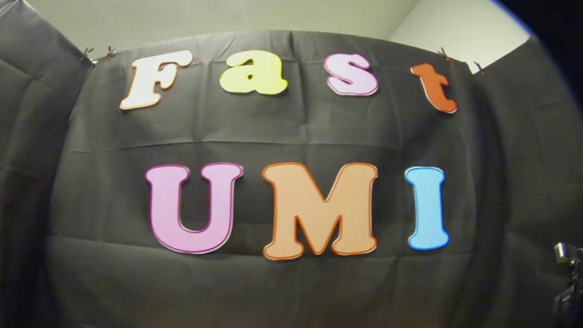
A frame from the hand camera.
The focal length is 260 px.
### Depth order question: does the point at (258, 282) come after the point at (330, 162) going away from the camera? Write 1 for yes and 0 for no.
0

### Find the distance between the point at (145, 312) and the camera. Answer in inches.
22

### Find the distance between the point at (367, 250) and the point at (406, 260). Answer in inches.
5

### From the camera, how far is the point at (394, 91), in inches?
35

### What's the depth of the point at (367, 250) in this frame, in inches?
27

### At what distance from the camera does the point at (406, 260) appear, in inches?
26

